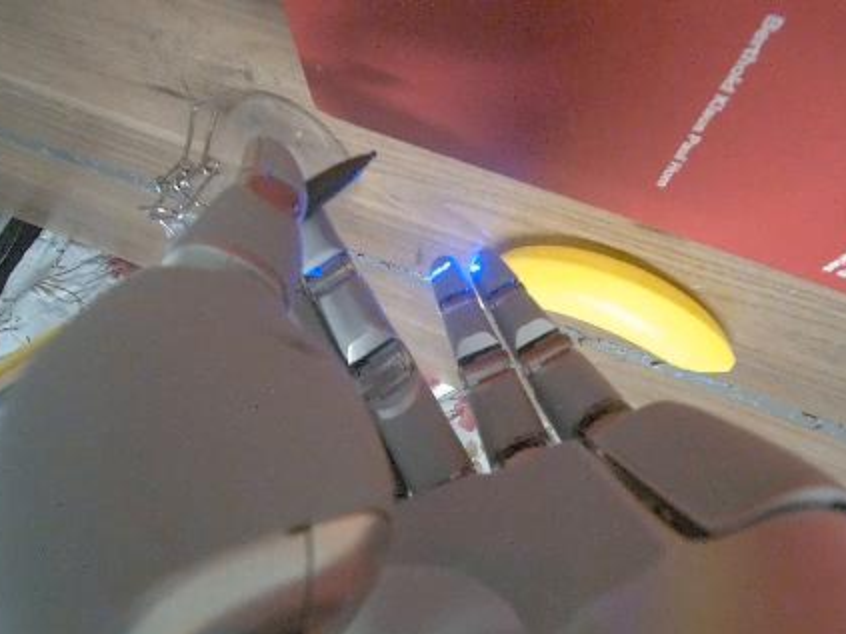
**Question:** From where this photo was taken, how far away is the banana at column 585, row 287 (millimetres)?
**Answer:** 246

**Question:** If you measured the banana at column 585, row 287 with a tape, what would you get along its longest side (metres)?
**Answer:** 0.138

